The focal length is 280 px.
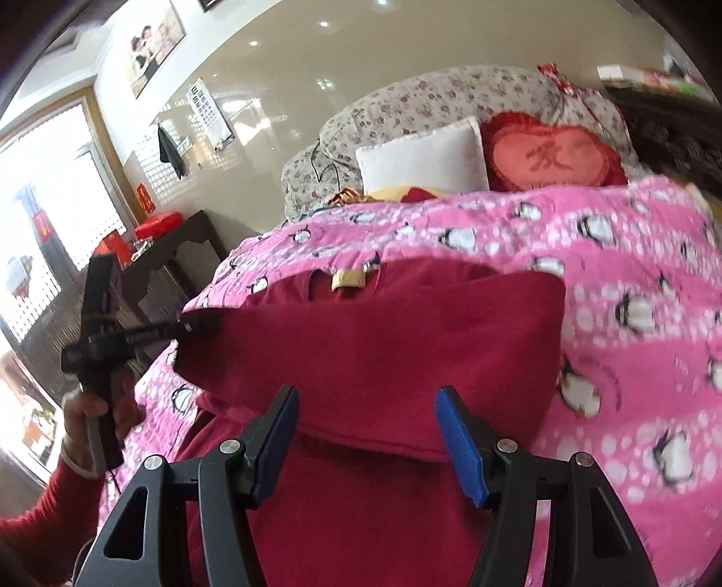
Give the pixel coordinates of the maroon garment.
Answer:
(383,343)

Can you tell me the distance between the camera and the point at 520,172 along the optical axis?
1.915ft

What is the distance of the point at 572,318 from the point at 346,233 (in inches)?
15.06

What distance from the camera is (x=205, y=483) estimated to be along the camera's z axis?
55 millimetres

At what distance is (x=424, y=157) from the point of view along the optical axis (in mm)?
677

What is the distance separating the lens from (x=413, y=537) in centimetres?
13.4

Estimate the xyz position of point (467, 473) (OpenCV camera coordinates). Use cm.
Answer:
(3.2, 4.6, 7.1)

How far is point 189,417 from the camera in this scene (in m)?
0.33

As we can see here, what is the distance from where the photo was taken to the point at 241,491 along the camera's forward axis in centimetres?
5.7

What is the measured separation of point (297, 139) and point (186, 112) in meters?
0.93

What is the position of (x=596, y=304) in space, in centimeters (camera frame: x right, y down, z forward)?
(20.9, -1.5, 18.4)

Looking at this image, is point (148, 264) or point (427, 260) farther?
point (148, 264)

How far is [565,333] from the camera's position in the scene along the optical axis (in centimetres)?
18.5

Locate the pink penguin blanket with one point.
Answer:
[631,271]

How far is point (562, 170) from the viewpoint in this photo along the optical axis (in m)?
0.49

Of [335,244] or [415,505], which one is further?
[335,244]

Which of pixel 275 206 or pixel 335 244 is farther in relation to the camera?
pixel 275 206

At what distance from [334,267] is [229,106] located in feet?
4.96

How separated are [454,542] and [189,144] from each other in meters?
2.12
